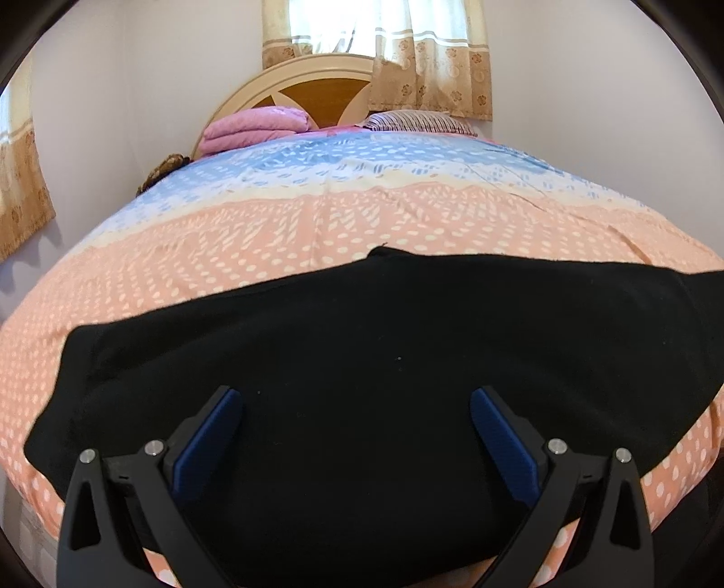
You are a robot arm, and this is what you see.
Please estimate how far the wooden headboard at x=312, y=97 lies from the striped pillow at x=416, y=121. Say it as you would aloud. -> six hundred eighty-seven millimetres
Distance from the folded pink blanket at x=254, y=124 to the point at x=212, y=271? Say it as you would aloud. -> one thousand three hundred twenty-four millimetres
How far is the point at x=342, y=395 from where the picture was taken? Say it as you would aloud. -> one hundred eleven millimetres
Distance of the point at x=255, y=185 relative to the point at x=255, y=196? Say it as you would aloud. -> seventy-three millimetres
Estimate the depth separation of the wooden headboard at x=312, y=97 relative to the folded pink blanket at x=254, y=124. Say it as you would aloud. -> two hundred thirty-five millimetres
